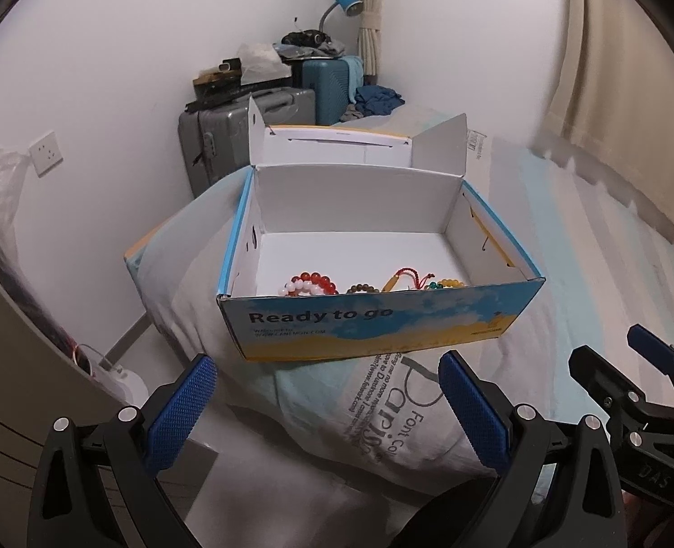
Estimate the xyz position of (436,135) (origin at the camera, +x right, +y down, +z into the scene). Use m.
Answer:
(0.207, -0.284, 0.494)

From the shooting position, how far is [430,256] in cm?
43.8

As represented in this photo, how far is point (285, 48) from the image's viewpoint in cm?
79.2

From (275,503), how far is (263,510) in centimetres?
4.2

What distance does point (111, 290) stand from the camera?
0.71 metres

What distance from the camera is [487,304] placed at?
26.7 cm

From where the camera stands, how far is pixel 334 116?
3.364 ft

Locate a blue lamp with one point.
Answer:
(349,2)

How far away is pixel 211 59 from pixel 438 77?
3.294 ft

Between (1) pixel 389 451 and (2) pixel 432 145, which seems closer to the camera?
(1) pixel 389 451

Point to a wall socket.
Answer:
(46, 152)

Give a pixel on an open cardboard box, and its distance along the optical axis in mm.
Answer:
(373, 327), 262 mm

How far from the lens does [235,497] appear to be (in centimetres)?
55.0

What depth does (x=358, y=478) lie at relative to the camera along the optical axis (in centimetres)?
62.1

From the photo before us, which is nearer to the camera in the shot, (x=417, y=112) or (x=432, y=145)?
(x=432, y=145)

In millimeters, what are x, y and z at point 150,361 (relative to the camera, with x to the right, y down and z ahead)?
(-680, 318, 809)

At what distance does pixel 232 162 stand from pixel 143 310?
0.66 m

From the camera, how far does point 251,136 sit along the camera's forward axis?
36.2cm

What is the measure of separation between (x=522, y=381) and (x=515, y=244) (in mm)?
184
